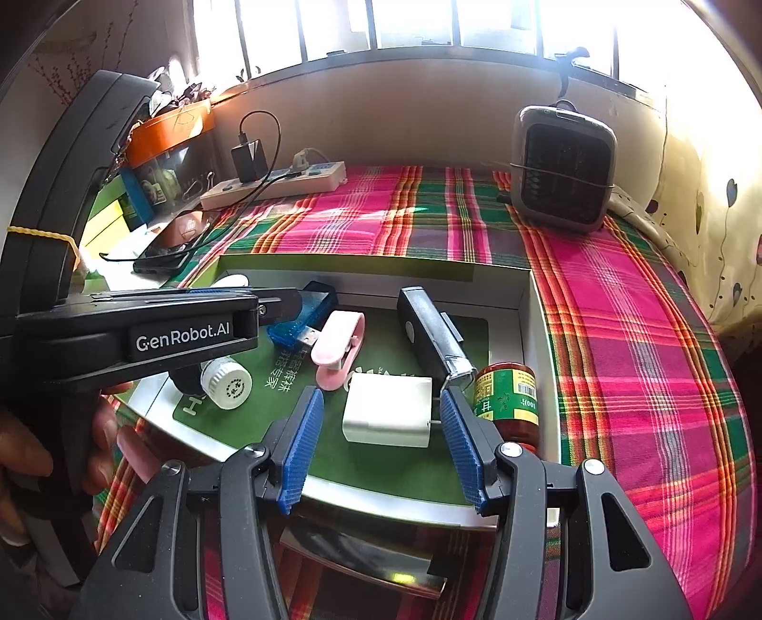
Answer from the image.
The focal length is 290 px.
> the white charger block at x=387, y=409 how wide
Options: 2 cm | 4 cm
4 cm
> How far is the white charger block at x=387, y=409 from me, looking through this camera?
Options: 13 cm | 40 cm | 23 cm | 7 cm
13 cm
